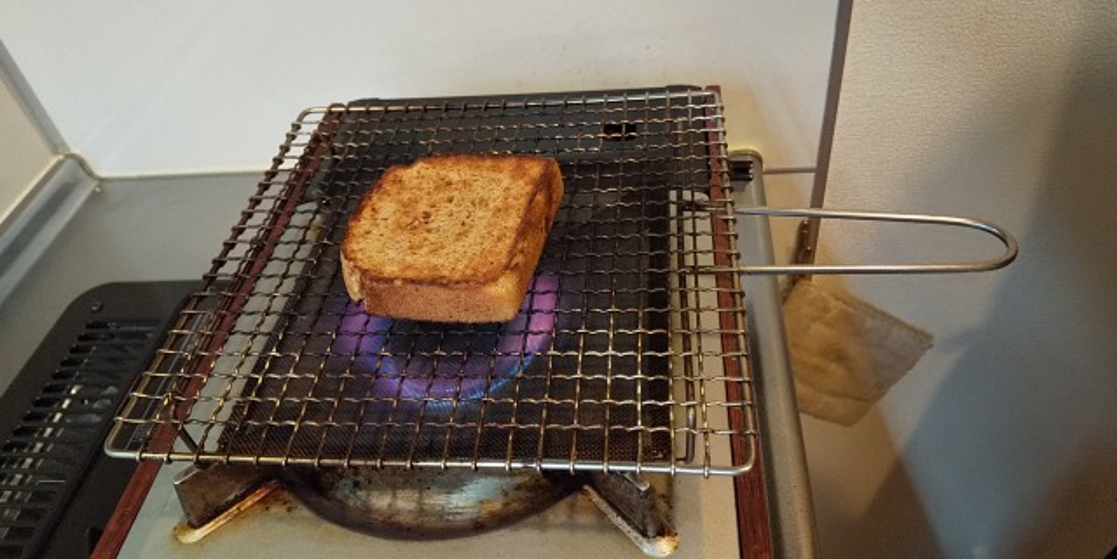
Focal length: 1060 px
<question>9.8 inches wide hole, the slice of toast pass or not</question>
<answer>yep</answer>
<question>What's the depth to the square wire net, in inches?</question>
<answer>16 inches</answer>
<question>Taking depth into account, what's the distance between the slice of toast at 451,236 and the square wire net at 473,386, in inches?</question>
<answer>3 inches</answer>
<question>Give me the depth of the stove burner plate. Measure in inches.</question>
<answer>17 inches</answer>
